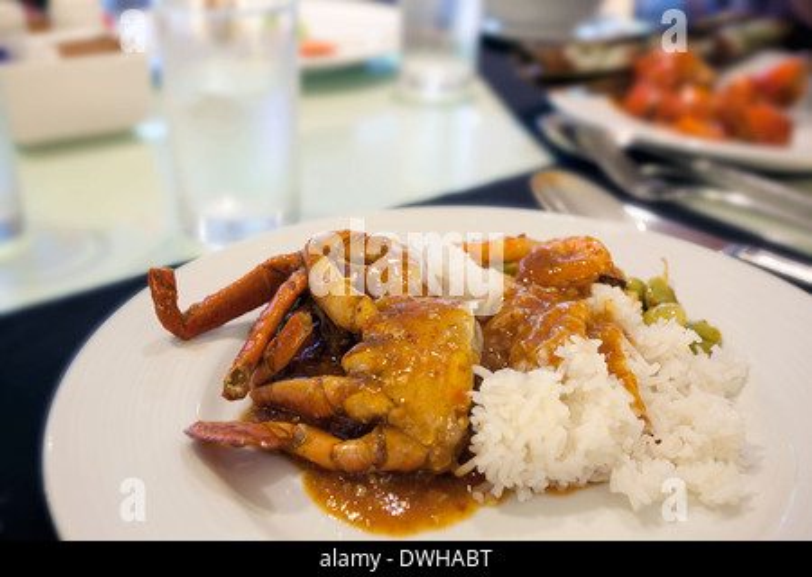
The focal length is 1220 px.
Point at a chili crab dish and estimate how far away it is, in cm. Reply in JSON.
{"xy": [473, 372], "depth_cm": 42.1}
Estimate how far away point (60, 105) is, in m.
0.701
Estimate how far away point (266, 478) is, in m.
0.409
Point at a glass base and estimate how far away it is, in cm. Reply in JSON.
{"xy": [233, 229], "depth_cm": 62.3}
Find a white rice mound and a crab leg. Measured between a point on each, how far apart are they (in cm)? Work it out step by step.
White rice mound: pixel (605, 419), depth ≈ 41.0 cm
Crab leg: pixel (318, 444), depth ≈ 40.6 cm
Offset in the image plane ≈ 9.6 cm
Depth offset = 41.0 - 40.6 = 0.4 cm
Distance = √(offset in the image plane² + depth offset²) = √(9.6² + 0.4²) = 9.6 cm
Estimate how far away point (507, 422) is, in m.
0.411
